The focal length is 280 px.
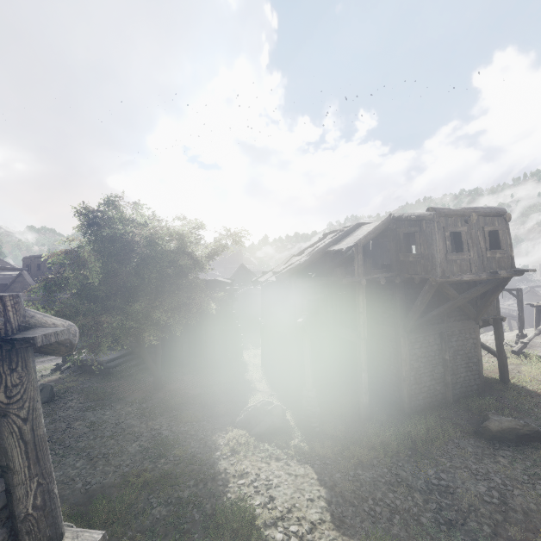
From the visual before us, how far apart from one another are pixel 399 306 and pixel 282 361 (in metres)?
7.44

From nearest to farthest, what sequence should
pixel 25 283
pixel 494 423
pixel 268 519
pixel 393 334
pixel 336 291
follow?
pixel 268 519
pixel 494 423
pixel 393 334
pixel 336 291
pixel 25 283

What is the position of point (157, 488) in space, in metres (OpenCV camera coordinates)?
(-3.62, 7.00, 8.83)

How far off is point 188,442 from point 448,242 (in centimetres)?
1380

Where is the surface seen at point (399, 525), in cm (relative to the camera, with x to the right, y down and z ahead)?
(361, 716, 768)

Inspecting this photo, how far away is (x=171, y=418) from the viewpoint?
13.2 metres

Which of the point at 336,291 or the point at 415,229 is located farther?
the point at 336,291

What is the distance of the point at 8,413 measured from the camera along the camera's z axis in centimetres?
334

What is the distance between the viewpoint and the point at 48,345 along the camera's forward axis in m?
3.92

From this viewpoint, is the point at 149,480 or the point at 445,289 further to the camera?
the point at 445,289

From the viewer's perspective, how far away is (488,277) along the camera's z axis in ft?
40.5

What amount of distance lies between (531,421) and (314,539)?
11555 millimetres

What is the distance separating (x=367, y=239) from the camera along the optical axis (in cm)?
1320

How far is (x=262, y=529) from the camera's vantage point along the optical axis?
7.41 metres

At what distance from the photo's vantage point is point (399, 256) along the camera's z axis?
13.6 m

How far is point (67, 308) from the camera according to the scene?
12510 mm

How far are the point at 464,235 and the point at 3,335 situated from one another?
1496cm

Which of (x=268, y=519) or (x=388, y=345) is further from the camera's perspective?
(x=388, y=345)

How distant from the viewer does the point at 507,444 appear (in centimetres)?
1078

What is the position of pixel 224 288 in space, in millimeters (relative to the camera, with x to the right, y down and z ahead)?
(-3432, 1349, 20583)

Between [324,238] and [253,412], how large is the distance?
1281 cm

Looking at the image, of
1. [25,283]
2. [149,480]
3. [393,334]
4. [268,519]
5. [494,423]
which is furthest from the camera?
[25,283]

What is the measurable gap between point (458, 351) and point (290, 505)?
1162cm
